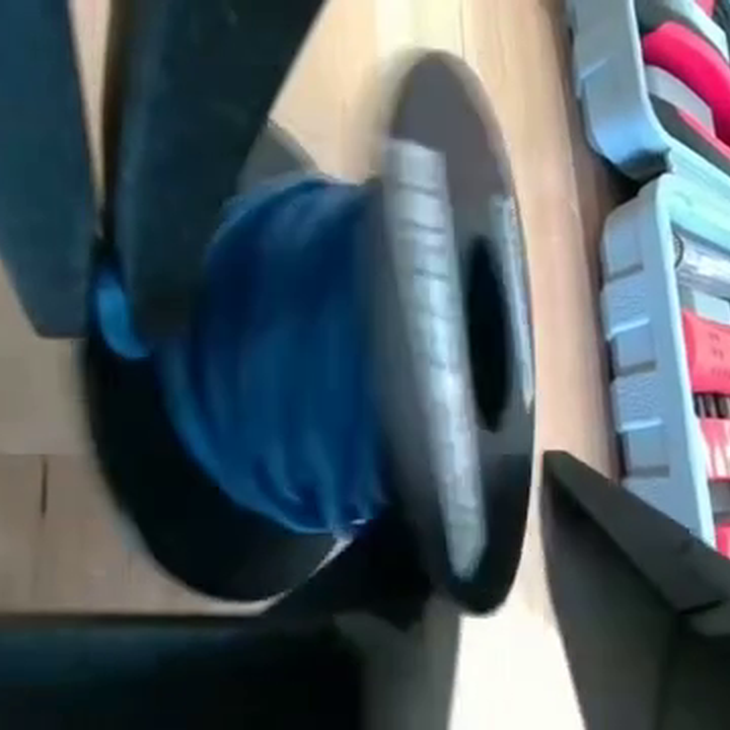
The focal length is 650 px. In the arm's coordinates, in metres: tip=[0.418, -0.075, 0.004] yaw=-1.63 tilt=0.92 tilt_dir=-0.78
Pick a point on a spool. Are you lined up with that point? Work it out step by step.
Spool: pixel (434, 426)
Going straight down, the gripper lands at: (425, 482)
Error right in the picture ≈ -0.035 m
Error up in the picture ≈ 0.001 m
Picture right, in the arm's axes = (cos(yaw), sin(yaw)) = (cos(-1.63), sin(-1.63)) = (-0.059, -0.998)
Picture up, in the arm's axes = (-sin(yaw), cos(yaw)) = (0.998, -0.059)
Move = error right · picture right + error up · picture up = -0.035 · (-0.059, -0.998) + 0.001 · (0.998, -0.059) = (0.003, 0.035) m
Target = tip + move = (0.418, -0.075) + (0.003, 0.035) = (0.421, -0.040) m
Length of the move = √(0.003² + 0.035²) = 0.035 m
Lined up (within 0.02 m)? 0.035 ≥ 0.02, so no
